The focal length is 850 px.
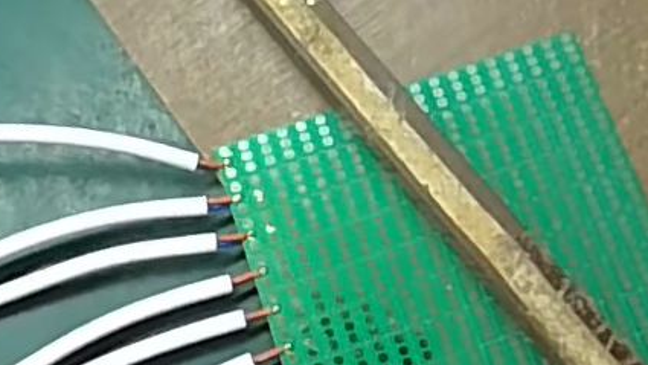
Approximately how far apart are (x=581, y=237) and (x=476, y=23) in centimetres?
8.2

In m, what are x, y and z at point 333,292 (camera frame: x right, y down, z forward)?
(0.003, 0.036, 0.282)

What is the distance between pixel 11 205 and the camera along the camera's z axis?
11.64 inches

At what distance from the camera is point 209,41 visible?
298 millimetres

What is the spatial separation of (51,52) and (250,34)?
73 millimetres

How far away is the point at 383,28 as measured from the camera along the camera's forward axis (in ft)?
0.980

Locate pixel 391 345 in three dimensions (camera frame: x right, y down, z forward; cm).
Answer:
(2.2, 5.3, 27.8)

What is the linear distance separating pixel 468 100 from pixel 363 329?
86 millimetres

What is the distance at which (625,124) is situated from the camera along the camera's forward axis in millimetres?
294

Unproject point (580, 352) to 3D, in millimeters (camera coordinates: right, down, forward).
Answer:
(78, 51, 264)

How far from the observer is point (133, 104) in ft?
0.986

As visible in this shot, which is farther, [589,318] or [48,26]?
[48,26]

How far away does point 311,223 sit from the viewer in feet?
0.936

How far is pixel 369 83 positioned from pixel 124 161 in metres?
0.092

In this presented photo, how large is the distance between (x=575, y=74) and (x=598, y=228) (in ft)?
0.176

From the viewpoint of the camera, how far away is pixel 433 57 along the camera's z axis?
0.298m

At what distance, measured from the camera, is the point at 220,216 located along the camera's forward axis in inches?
11.40

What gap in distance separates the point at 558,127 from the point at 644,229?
0.143 feet

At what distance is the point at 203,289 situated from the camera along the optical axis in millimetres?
279
